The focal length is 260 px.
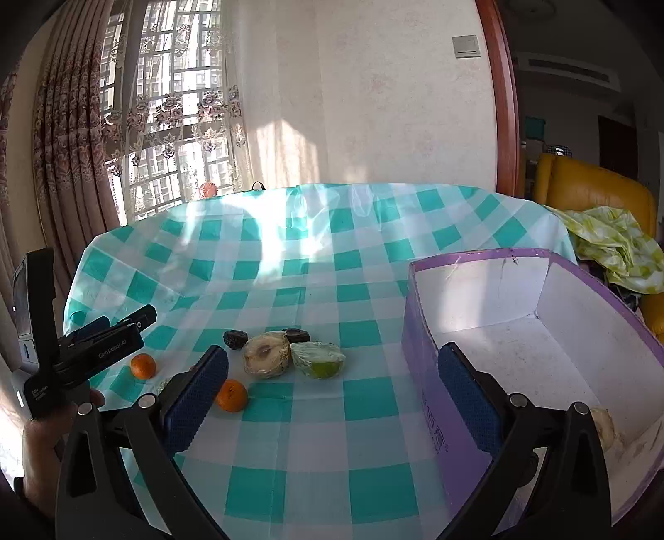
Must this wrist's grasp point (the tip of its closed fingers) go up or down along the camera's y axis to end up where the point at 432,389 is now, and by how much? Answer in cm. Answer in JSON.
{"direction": "down", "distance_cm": 5.4}

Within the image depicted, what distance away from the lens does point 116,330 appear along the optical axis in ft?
0.489

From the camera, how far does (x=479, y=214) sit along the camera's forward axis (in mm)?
469

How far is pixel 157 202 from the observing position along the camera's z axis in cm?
106.0

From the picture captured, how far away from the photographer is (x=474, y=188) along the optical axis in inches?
20.96

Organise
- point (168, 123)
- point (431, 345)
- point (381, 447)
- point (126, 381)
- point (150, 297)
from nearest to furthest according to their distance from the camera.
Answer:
point (431, 345) < point (381, 447) < point (126, 381) < point (150, 297) < point (168, 123)

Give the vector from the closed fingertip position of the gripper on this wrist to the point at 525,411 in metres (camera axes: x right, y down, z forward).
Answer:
(0.057, 0.005, -0.076)

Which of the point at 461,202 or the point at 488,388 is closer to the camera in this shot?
the point at 488,388

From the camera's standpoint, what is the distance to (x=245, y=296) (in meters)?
0.471

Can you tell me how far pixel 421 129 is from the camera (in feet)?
2.473

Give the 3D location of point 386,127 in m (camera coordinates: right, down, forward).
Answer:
(0.205, -0.569, 0.851)

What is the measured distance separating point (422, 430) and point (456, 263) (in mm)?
198

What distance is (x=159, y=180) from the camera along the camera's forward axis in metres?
1.026

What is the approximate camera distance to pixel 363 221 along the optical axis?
1.947 feet

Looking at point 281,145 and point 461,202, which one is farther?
point 281,145

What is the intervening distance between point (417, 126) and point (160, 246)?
877 millimetres

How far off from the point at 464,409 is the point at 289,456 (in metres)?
0.195

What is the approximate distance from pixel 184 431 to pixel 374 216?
1.904 ft

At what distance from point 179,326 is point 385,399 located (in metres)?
0.363

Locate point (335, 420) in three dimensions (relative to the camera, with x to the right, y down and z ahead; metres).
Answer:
(0.002, 0.150, 0.235)

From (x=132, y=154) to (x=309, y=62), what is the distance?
92.5cm

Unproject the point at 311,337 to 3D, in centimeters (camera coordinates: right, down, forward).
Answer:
(-3.2, 8.8, 36.0)

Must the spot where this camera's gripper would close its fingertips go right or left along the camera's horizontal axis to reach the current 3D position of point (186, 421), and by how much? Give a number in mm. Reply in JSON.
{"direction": "left", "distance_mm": 50}

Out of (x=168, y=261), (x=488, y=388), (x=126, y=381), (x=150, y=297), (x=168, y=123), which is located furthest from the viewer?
(x=168, y=123)

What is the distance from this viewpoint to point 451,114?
0.648 metres

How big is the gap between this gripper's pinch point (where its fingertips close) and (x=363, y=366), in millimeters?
192

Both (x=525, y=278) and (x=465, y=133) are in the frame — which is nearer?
(x=525, y=278)
